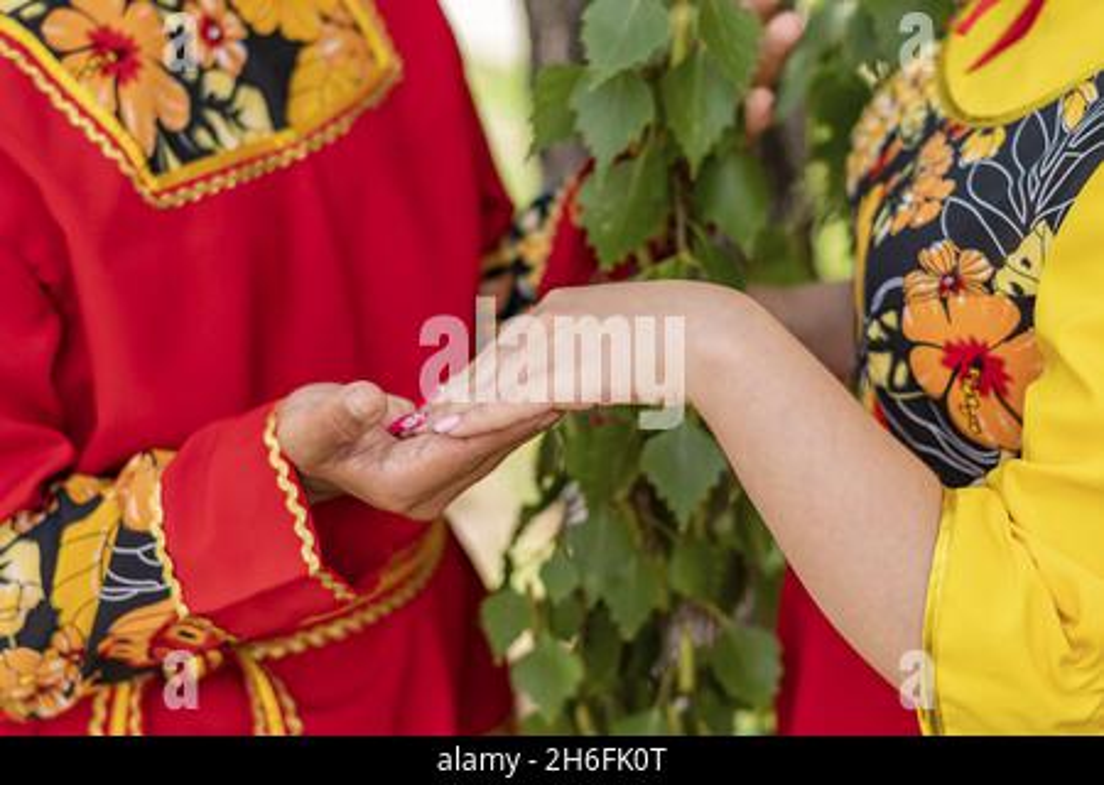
I want to know how far the cuff located at column 244, row 533 is from the camera. Tell me briefly.
Depth: 1.27 m.
